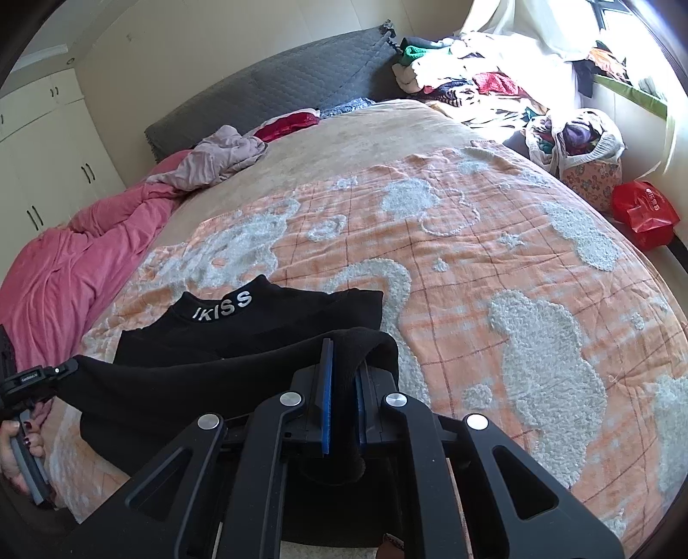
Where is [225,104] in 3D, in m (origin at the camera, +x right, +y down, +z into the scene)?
(-0.897, -1.365, 1.547)

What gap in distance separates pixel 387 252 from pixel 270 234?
0.225 metres

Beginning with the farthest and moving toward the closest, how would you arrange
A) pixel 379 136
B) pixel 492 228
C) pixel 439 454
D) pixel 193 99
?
pixel 193 99 → pixel 379 136 → pixel 492 228 → pixel 439 454

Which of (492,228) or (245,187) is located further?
(245,187)

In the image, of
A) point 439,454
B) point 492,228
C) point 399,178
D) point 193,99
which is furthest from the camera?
point 193,99

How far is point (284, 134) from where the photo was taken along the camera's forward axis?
137.7 cm

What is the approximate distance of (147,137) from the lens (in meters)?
1.601

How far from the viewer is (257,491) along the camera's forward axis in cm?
4.1

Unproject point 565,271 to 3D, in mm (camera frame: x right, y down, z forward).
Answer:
(230, -11, 200)

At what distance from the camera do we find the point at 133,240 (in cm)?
66.6

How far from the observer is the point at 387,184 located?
0.448 meters

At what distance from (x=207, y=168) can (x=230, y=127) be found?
253 millimetres

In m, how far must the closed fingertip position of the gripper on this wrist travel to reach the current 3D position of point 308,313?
0.133

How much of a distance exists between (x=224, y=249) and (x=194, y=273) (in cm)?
7.4

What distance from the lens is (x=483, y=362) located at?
0.578 feet

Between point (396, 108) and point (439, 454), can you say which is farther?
point (396, 108)

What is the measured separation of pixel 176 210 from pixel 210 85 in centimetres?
150.5

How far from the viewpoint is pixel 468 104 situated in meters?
1.041

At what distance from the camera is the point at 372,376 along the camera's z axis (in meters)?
0.093

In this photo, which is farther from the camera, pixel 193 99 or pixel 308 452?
pixel 193 99

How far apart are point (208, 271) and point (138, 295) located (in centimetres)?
23.3

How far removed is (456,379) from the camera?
0.175 metres

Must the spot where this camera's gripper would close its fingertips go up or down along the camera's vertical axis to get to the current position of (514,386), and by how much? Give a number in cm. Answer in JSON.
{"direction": "down", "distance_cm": 3.9}

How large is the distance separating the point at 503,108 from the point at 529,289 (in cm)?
144.2

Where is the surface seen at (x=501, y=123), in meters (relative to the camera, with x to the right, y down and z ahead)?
(0.884, -0.880, 1.071)

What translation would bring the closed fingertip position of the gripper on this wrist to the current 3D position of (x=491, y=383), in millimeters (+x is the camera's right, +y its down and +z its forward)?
(108, 38, 32)

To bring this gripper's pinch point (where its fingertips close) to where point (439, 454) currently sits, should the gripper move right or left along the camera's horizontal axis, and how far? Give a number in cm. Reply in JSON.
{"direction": "right", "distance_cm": 2.3}
